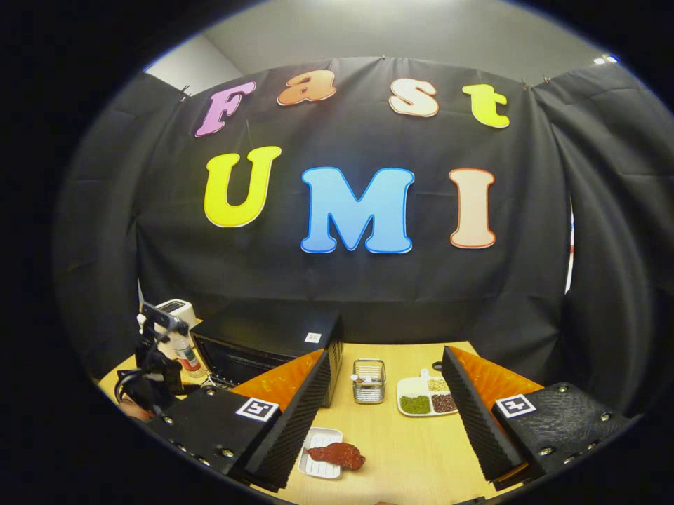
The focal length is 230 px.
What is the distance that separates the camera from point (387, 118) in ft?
2.054

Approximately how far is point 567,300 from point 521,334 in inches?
9.81

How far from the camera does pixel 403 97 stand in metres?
0.610

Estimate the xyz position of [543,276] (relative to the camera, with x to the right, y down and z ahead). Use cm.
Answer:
(73.1, 9.8, 55.0)

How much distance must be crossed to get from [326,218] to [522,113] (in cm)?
97.1

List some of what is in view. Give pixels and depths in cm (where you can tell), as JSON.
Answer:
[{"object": "meat", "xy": [336, 455]}, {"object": "wire basket", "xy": [368, 380]}, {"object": "oven", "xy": [269, 337], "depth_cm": 44.7}]

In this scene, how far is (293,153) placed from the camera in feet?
2.235

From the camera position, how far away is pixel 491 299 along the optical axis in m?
0.622

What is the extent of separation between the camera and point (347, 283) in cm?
70.1

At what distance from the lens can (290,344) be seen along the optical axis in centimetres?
42.0

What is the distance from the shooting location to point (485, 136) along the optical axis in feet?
1.879

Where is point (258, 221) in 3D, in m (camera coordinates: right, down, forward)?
(-0.267, -0.115, 0.720)

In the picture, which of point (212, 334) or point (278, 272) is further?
point (278, 272)

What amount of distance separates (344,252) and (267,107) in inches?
28.33

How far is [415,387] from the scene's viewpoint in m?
0.435

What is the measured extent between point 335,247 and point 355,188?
8.51 inches

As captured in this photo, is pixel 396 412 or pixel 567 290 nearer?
pixel 396 412
